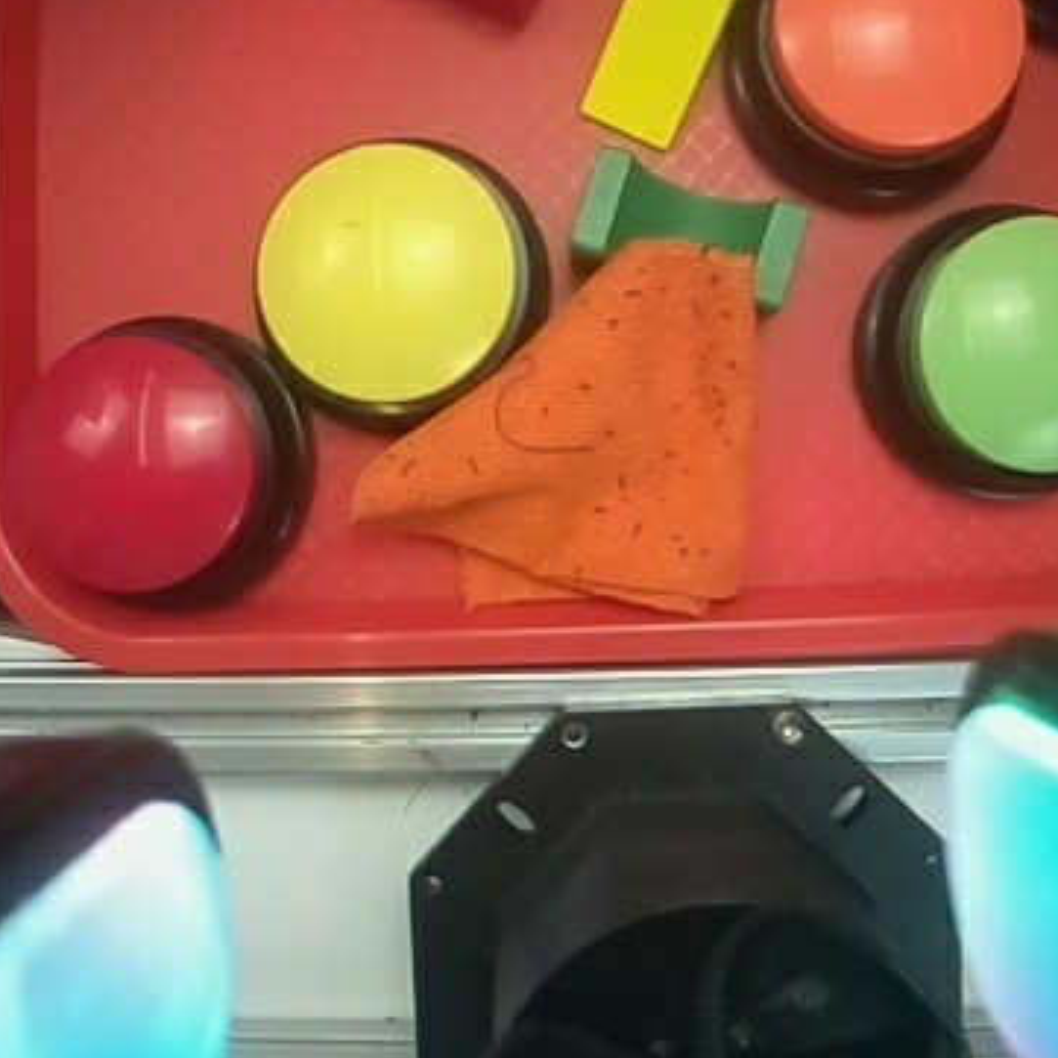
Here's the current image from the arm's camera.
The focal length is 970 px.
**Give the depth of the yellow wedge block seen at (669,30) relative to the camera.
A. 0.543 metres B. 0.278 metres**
B

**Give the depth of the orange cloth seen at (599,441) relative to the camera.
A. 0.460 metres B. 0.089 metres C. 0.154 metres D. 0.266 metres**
D

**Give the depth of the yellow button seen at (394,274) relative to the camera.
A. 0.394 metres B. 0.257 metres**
B

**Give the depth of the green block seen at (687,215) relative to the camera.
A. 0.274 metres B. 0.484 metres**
A

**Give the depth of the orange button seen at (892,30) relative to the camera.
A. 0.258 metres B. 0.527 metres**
A

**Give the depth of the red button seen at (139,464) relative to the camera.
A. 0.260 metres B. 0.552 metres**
A

